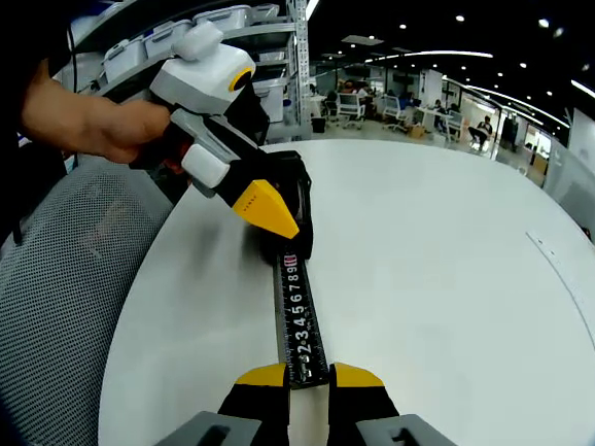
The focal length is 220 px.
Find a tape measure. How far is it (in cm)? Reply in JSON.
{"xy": [306, 362], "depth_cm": 10.8}
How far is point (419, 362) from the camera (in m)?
0.125
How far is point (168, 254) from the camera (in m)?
0.208
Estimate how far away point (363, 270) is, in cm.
18.7
